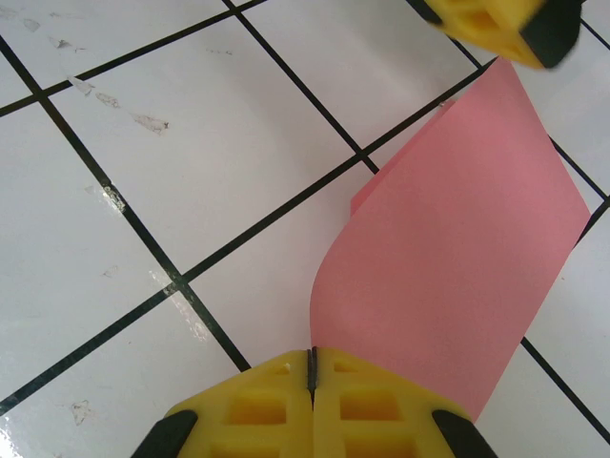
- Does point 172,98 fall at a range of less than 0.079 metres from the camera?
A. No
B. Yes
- A
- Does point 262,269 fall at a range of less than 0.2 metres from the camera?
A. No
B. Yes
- B
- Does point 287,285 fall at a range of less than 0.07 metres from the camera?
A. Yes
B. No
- B
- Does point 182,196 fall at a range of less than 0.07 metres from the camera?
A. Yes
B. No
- B
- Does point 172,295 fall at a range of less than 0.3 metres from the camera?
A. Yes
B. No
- A
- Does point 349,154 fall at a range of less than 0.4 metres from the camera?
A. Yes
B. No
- A
